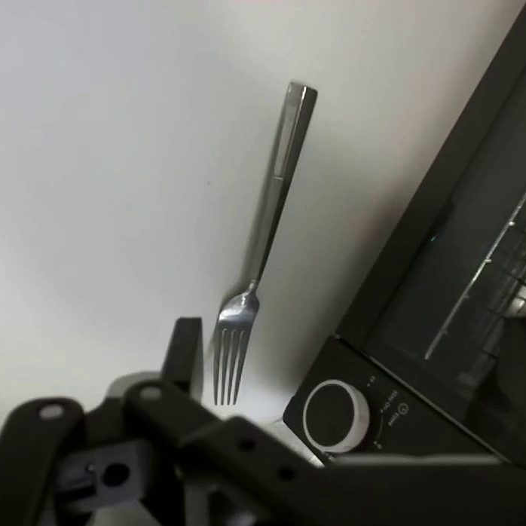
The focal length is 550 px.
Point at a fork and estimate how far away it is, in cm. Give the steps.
Position in the image: (269, 227)
Edge pixels: (215, 402), (299, 83)
Span in the image = sqrt((299 - 215)**2 + (402 - 83)**2) = 330 px
Physical span ~ 21.5 cm
Distance from the camera = focal length * physical span / span in the image = 550 * 21.5 / 330 = 35.8 cm
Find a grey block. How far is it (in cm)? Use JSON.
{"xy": [133, 456], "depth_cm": 11.3}
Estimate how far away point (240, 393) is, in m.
0.391
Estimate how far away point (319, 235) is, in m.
0.370
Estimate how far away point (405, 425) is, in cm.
31.3
